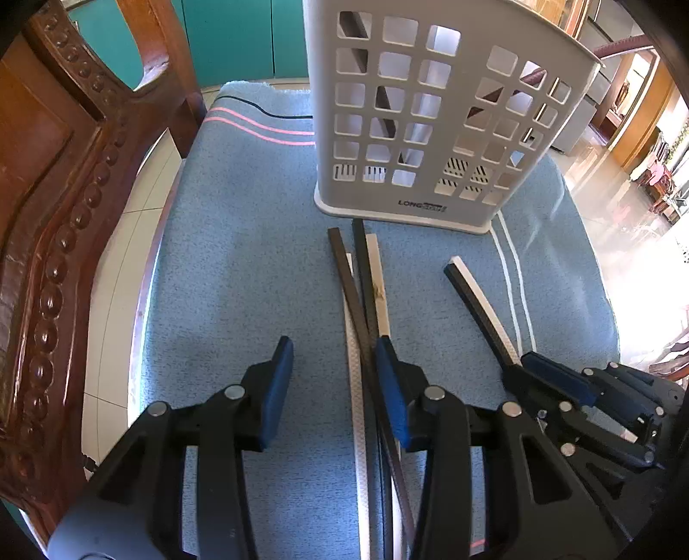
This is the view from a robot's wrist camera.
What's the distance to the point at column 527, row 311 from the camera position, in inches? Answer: approximately 5.8in
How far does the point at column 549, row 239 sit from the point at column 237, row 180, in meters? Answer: approximately 0.261m
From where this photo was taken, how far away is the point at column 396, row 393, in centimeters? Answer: approximately 8.4cm
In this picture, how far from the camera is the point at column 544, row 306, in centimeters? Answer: approximately 14.8cm
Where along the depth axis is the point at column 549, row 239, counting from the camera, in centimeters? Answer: approximately 17.3cm
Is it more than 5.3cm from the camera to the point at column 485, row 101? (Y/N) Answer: Y
